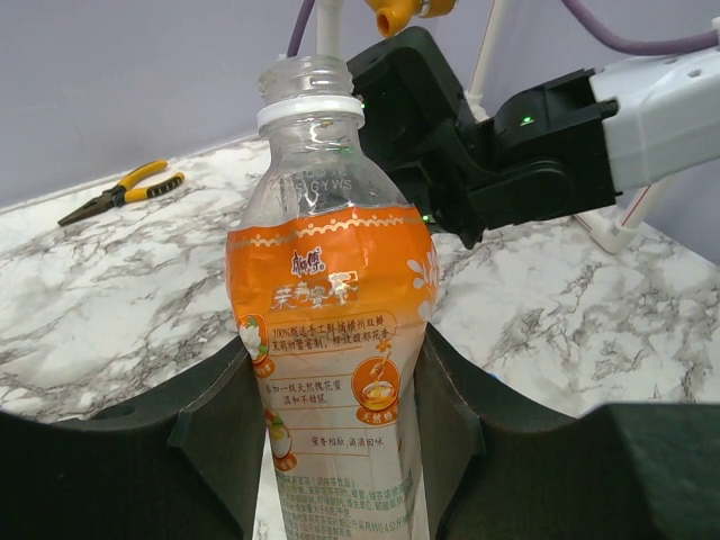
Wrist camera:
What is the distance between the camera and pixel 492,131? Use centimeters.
27.8 centimeters
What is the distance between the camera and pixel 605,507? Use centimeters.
3.6 centimeters
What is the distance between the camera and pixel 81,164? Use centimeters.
58.6 centimeters
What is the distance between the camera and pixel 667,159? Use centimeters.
23.1 centimeters
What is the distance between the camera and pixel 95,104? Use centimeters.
55.3 centimeters
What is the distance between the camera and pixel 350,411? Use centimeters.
10.7 centimeters
